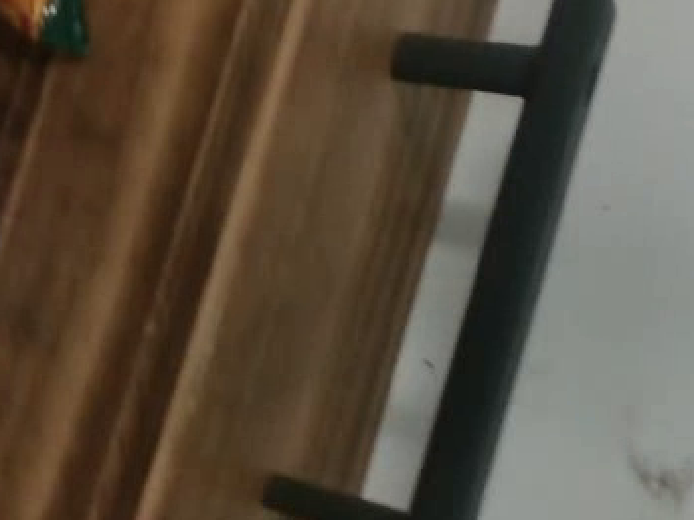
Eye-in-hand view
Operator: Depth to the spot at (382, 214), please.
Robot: 35.2 centimetres.
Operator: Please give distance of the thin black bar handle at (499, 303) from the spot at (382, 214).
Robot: 6.1 centimetres.
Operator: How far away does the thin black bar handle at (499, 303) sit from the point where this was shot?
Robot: 30.4 centimetres.
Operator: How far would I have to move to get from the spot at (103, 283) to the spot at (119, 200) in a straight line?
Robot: 2.0 centimetres.
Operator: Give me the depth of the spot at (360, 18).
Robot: 31.5 centimetres.
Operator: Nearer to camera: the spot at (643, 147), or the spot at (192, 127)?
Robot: The spot at (192, 127).
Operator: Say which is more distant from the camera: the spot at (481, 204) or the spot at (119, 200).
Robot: The spot at (481, 204).
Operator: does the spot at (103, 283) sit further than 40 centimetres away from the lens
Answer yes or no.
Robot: No.
